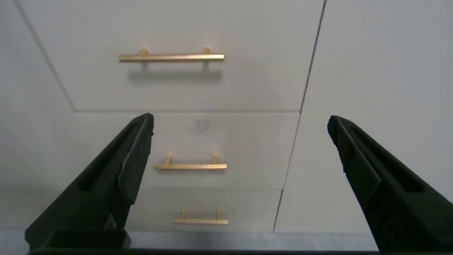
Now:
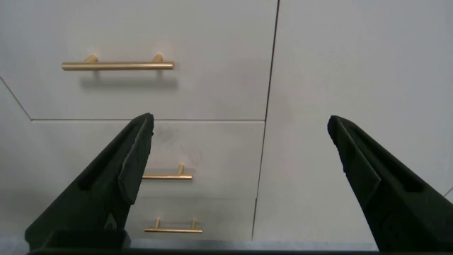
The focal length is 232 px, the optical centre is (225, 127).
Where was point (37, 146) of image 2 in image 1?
[77, 138]
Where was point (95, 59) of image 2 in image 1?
[146, 52]
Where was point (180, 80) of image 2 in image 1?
[224, 72]
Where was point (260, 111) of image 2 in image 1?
[296, 102]
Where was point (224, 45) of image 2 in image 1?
[270, 38]
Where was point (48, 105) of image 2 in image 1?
[94, 97]
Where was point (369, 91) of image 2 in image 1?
[403, 81]
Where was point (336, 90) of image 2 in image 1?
[371, 81]
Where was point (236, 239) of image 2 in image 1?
[257, 231]
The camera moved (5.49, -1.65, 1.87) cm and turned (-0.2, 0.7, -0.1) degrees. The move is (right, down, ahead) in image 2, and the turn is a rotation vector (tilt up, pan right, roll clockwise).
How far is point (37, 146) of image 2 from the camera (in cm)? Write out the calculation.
Match in image 1: (77, 138)
Lens distortion: small
Corrected for the turn = (77, 138) rotated by (0.2, -0.7, 0.1) degrees = (73, 137)
Parallax in x = 73 - 37 = 36 px
Pixels from centre = 73 - 225 = -152 px
Depth = (focal length * move right - pixels from centre * move ahead) / parallax = (232 * 5.49 - (-152) * 1.87) / 36 = (1273.68 - (-284.24)) / 36 = 1557.92 / 36 = 43.3 cm
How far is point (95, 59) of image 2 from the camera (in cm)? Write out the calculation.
Match in image 1: (146, 52)
Lens distortion: small
Corrected for the turn = (146, 52) rotated by (0.2, -0.7, 0.1) degrees = (143, 51)
Parallax in x = 143 - 95 = 48 px
Pixels from centre = 143 - 225 = -82 px
Depth = (focal length * move right - pixels from centre * move ahead) / parallax = (232 * 5.49 - (-82) * 1.87) / 48 = (1273.68 - (-153.34)) / 48 = 1427.02 / 48 = 29.7 cm
